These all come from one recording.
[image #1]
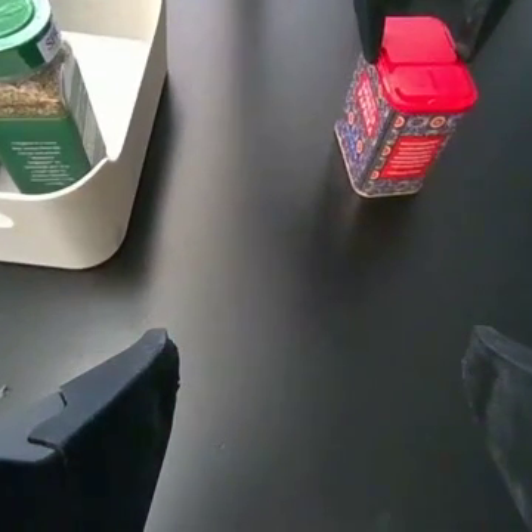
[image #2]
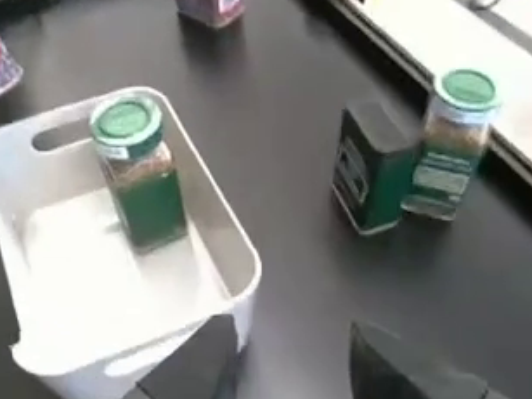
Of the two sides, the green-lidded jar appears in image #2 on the left.
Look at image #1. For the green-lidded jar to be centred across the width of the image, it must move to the right.
